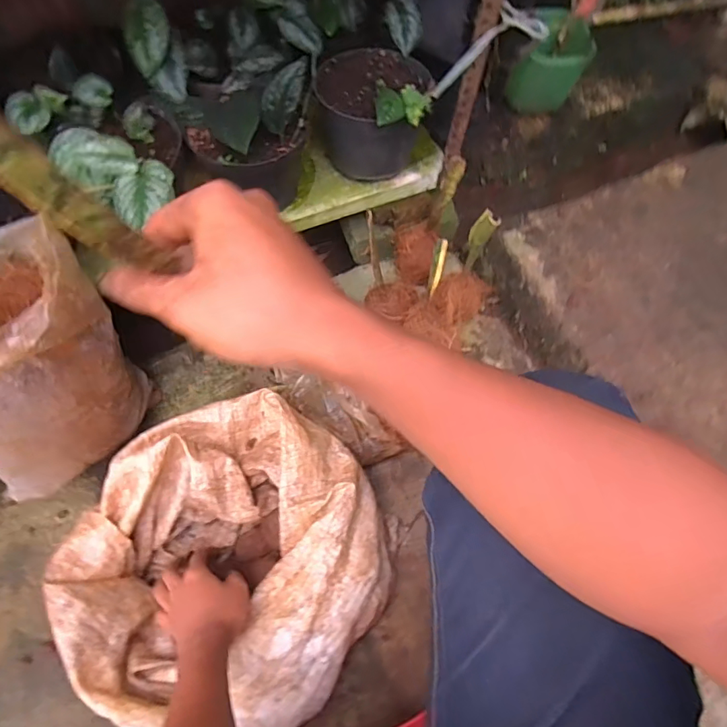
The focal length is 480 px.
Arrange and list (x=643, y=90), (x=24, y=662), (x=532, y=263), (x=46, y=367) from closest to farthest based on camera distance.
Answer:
(x=46, y=367), (x=24, y=662), (x=532, y=263), (x=643, y=90)

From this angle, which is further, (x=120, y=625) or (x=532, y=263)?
(x=532, y=263)

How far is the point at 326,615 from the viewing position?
1.885ft

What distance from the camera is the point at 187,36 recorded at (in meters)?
0.697

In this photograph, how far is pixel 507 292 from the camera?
995mm

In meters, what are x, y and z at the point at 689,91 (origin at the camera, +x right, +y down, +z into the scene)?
(0.847, -0.707, 1.249)

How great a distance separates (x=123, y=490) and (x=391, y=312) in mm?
455

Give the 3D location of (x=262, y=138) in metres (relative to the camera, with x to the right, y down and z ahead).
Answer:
(-0.143, -0.319, 0.680)

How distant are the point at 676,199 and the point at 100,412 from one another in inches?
46.75

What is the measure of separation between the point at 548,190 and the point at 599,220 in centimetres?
26.2

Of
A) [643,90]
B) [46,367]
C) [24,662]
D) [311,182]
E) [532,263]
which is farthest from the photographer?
[643,90]

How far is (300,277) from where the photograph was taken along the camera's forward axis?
228mm

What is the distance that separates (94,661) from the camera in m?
0.540

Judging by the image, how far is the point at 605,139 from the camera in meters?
1.232

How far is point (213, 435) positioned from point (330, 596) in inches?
10.71

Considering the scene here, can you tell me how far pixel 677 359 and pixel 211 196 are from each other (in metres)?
0.911

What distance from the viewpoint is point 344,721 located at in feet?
2.059

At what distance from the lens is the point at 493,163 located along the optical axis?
1.112 meters

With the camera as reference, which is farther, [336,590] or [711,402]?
[711,402]

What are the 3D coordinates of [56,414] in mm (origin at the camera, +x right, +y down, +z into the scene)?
(-371, 62, 580)

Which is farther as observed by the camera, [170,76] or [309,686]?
[170,76]

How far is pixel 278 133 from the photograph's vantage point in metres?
0.674

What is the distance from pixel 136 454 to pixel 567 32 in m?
1.229
